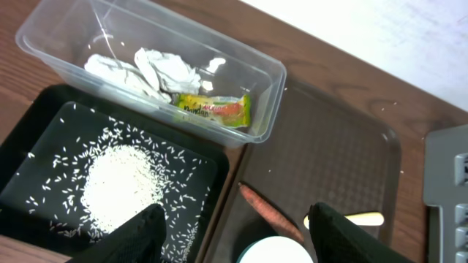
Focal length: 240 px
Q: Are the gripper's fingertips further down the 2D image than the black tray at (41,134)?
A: yes
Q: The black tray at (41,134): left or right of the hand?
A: left
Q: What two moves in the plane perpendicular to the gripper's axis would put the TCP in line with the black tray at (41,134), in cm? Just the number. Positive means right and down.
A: [-27.0, 7.5]
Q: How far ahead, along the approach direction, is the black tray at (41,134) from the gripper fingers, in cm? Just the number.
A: 21.9
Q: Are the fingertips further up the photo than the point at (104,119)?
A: no
